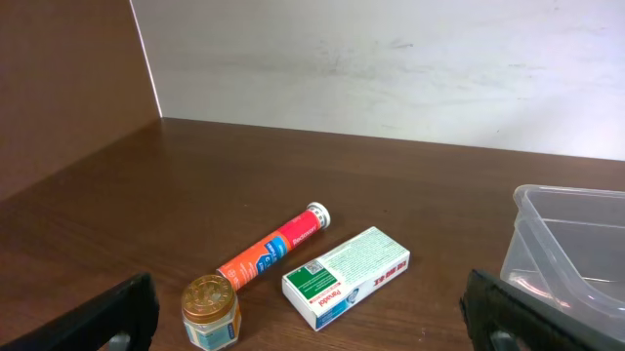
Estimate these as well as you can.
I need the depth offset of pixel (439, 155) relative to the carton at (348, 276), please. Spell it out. Eleven inches
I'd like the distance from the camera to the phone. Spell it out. No phone in view
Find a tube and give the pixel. (273, 248)
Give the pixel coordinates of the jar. (209, 312)
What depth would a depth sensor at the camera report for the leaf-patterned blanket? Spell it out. Not in view
